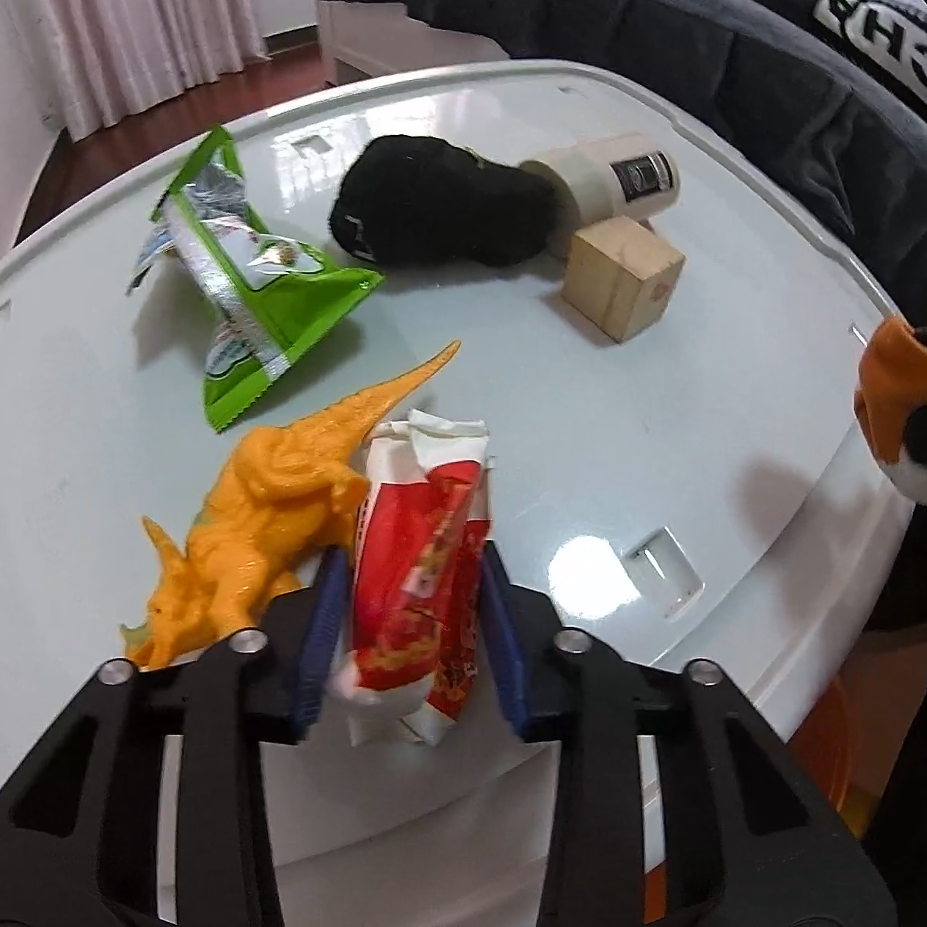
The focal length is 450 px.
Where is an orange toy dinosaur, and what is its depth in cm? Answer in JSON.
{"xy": [285, 494], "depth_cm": 10.0}
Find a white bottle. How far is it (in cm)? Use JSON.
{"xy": [627, 176], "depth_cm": 15.3}
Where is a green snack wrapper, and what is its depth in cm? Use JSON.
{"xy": [277, 292], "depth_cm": 13.8}
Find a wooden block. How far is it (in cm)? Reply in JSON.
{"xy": [623, 272], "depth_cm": 14.0}
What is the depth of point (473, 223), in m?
0.153
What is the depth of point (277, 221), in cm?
19.3
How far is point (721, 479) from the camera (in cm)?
13.5
